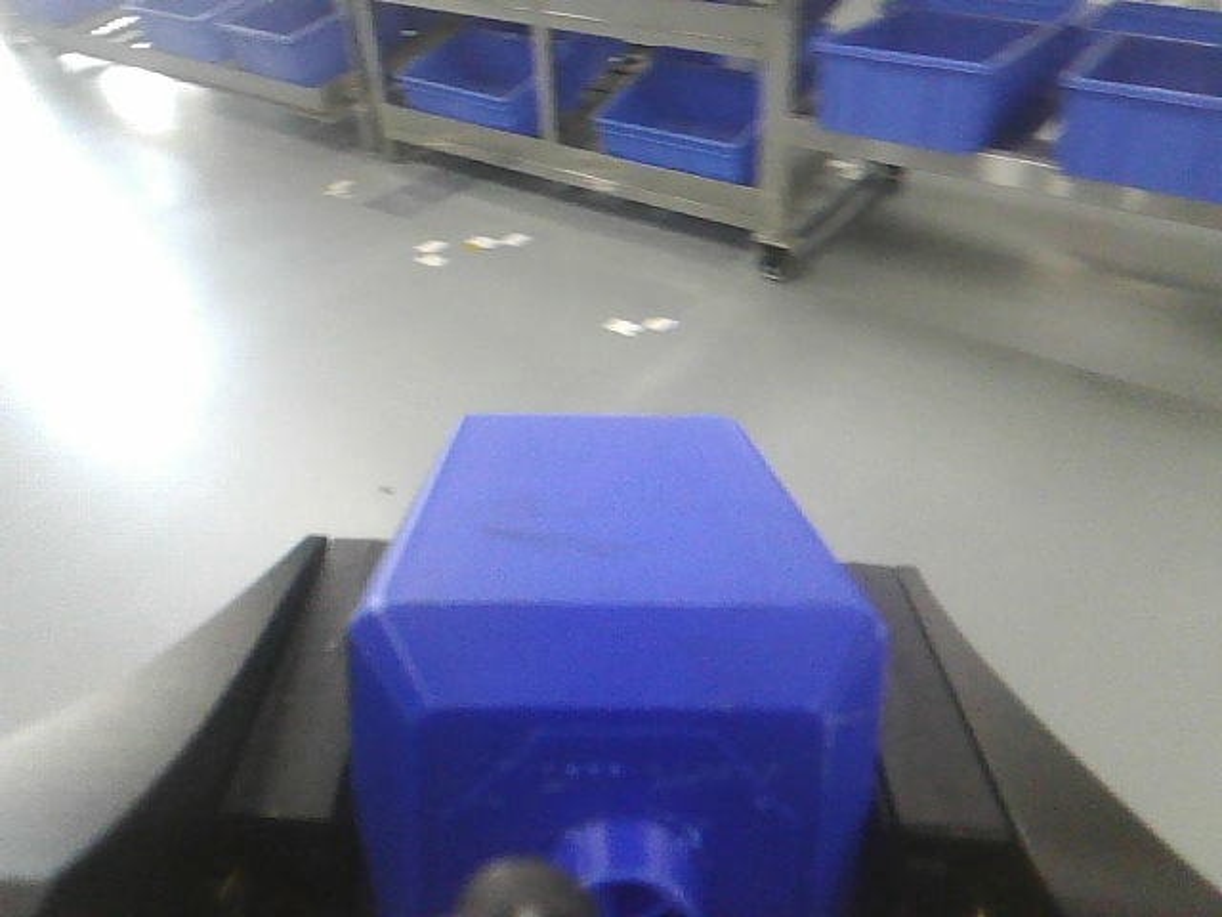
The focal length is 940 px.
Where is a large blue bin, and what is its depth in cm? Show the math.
Pixel: (617, 658)
Edges: (350, 666), (881, 666)
Apparent size = 881 - 350 = 531 px
Real size: about 4.5 cm
Depth = focal length * real size / apparent size = 940 * 4.5 / 531 = 8.0 cm
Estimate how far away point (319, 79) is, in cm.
286.0
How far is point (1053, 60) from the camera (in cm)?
183.3
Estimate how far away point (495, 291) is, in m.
2.21
